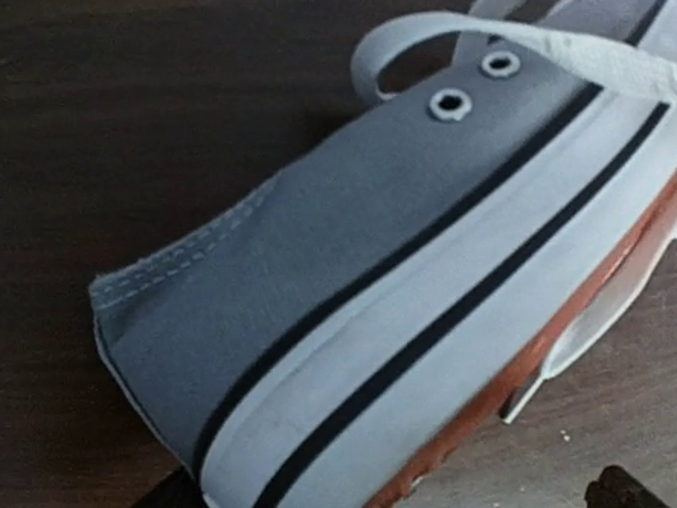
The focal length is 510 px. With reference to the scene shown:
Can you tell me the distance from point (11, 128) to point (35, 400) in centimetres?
6.2

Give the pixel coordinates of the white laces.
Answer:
(627, 63)

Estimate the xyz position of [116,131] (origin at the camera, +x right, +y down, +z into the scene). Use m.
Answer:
(-0.053, -0.028, 0.111)

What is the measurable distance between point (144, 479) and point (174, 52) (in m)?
0.103

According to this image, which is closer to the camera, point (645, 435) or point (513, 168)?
point (513, 168)

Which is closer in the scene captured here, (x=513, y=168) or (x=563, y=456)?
(x=513, y=168)

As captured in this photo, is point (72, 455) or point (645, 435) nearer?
point (72, 455)

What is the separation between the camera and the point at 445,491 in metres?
0.137

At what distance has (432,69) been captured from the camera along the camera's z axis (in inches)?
5.58

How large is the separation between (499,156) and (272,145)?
0.215 feet

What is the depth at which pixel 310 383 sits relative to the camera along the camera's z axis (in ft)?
0.228

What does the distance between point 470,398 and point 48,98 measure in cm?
11.0

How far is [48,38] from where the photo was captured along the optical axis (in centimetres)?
10.5

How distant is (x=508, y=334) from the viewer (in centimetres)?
6.9

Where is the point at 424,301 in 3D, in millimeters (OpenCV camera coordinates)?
(12, 7, 70)

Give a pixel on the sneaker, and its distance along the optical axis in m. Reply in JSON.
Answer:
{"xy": [400, 264], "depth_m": 0.072}

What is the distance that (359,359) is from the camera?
0.069 metres

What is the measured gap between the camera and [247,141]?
12.3cm

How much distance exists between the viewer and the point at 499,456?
0.474 feet
